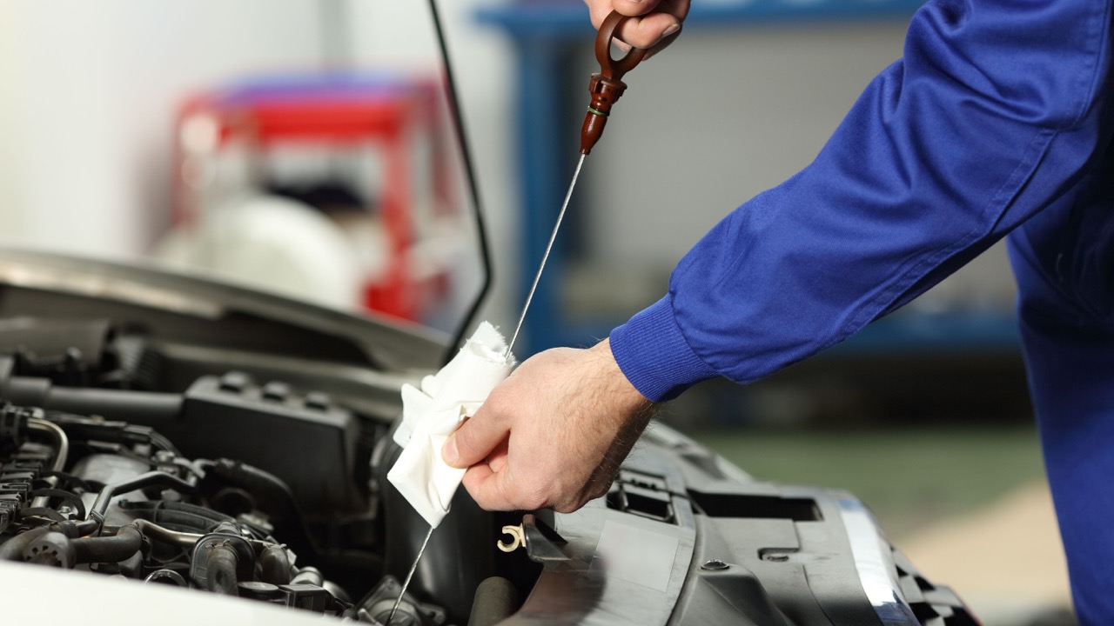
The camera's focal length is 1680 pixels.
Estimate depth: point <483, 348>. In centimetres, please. 102.2 centimetres
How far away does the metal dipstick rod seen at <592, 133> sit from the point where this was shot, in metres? 1.058 metres
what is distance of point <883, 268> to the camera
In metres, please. 0.937 metres
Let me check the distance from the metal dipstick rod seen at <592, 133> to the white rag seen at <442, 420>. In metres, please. 0.205 metres
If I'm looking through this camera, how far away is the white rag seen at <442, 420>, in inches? 39.9 inches
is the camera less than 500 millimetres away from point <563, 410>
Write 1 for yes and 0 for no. 0
